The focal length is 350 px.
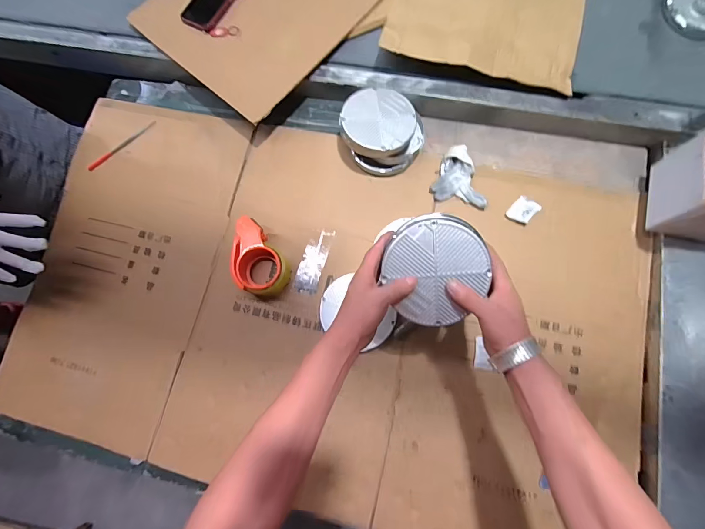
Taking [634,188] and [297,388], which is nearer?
[297,388]

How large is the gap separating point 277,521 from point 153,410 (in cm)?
38.9

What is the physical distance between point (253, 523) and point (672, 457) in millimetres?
631

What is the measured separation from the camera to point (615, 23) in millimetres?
675

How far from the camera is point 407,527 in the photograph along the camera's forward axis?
55.6cm

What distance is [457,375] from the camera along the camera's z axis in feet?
1.992

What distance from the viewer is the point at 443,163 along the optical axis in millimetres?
677

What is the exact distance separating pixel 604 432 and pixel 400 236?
49.7 centimetres

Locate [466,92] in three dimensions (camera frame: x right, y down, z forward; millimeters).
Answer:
(218, -329, 660)

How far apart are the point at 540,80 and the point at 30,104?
99.3 centimetres

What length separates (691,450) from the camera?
53.6cm

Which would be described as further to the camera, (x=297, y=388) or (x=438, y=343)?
(x=438, y=343)

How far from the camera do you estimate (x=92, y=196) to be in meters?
0.729

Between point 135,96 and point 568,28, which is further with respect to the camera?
point 135,96

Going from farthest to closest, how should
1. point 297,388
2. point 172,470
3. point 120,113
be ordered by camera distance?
point 120,113 > point 172,470 > point 297,388

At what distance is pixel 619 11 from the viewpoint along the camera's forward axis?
0.671 meters

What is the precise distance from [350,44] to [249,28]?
0.710 ft

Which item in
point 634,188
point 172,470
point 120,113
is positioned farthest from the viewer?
point 120,113

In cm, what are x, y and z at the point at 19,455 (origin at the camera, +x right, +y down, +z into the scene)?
(-114.4, 65.8, 118.9)

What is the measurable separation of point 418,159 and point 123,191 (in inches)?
24.21

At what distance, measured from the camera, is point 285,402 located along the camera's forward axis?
368mm

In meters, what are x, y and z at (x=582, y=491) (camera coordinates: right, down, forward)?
(0.219, 0.217, 0.329)

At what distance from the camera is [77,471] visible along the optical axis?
3.868 ft
